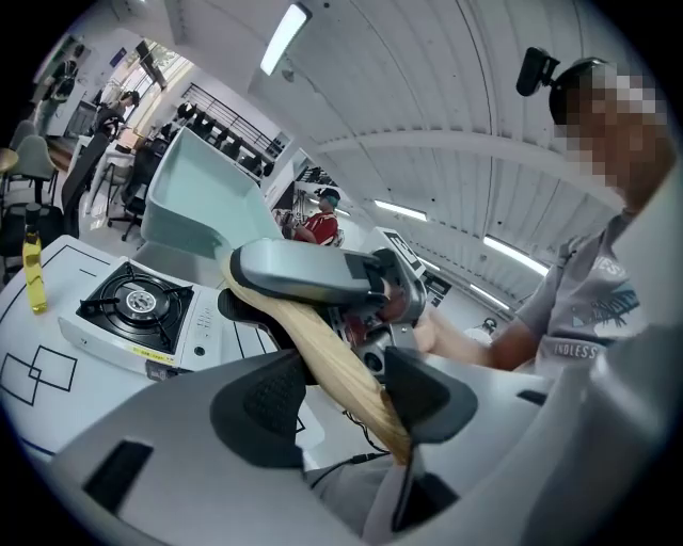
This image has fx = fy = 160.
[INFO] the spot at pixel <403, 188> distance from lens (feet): 9.3
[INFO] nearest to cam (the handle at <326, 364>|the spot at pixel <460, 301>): handle at <326, 364>
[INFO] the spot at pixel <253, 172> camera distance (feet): 7.8
